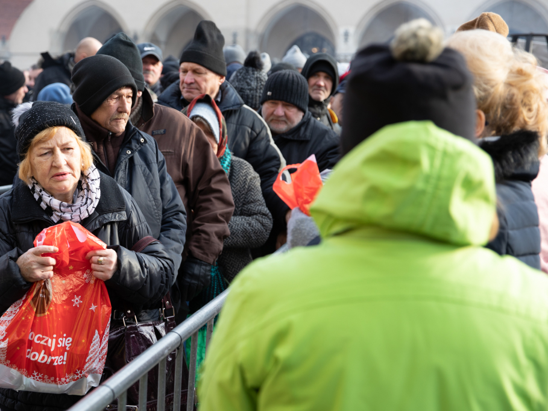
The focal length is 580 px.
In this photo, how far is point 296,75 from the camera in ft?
12.9

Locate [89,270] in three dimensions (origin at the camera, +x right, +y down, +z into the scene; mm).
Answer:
(-651, 231, 2039)

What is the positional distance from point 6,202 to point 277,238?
1727 millimetres

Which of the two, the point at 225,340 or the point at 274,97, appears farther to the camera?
the point at 274,97

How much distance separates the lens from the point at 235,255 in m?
3.22

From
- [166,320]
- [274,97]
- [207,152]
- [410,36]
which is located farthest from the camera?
[274,97]

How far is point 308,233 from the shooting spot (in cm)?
163

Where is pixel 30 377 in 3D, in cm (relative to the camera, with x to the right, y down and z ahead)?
(-80, 57, 190)

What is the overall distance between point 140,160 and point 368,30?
78.0 ft

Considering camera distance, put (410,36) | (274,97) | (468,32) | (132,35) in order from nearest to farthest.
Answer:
(410,36) < (468,32) < (274,97) < (132,35)

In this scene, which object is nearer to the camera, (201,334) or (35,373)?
(35,373)

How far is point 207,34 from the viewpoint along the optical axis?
12.3ft

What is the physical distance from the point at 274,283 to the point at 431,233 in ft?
0.83

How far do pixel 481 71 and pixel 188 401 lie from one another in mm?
1459

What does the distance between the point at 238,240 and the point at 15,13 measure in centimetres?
2543

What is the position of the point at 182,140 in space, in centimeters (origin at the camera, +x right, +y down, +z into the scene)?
(-47, -34, 299)

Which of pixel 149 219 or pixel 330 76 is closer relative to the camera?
pixel 149 219

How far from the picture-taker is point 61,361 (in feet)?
6.29

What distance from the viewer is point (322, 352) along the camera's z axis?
34.2 inches

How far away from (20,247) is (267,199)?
168 cm

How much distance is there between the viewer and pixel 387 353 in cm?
86

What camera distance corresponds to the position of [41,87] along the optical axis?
19.8ft

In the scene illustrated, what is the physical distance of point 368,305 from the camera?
866 mm
